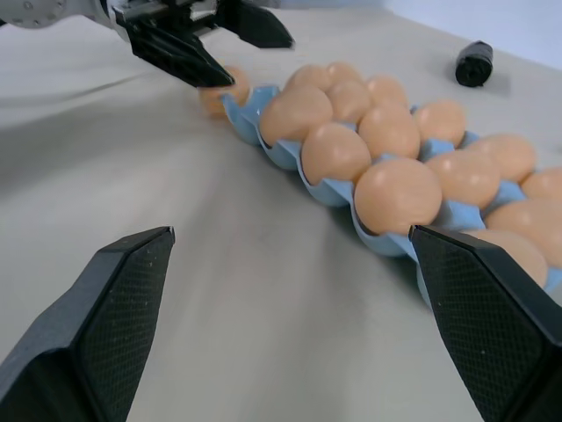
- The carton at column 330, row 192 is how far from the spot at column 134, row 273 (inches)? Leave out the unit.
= 5.6
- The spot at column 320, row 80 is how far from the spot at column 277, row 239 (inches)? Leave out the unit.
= 5.9
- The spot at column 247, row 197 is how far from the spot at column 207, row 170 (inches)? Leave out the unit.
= 1.6
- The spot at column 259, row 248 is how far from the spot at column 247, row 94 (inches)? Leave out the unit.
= 6.3
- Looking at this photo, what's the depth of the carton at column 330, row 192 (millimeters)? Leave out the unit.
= 202
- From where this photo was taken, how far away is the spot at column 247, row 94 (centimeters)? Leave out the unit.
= 30.1
